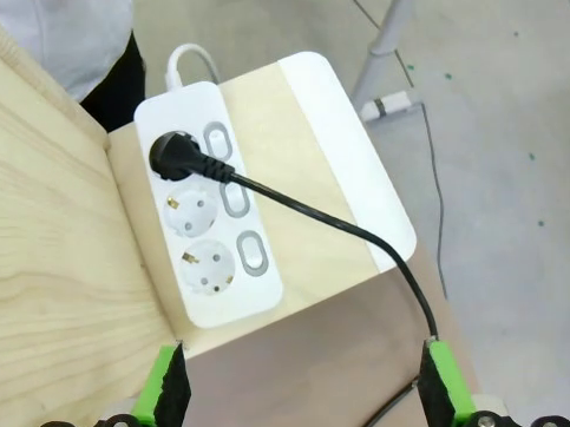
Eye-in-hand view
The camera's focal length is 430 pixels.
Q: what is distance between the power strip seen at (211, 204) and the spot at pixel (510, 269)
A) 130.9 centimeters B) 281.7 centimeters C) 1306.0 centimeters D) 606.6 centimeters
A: A
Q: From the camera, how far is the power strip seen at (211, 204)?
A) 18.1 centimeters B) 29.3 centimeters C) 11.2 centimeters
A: B
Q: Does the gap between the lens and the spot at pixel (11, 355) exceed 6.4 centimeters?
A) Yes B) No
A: A
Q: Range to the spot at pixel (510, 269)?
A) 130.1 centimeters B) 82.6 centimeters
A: A
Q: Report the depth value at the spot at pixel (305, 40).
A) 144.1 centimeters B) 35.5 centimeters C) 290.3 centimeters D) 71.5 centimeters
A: A
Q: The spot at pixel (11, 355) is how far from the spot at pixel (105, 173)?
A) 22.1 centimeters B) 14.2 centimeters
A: A
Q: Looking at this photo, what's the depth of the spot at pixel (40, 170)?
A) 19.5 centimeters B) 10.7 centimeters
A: A
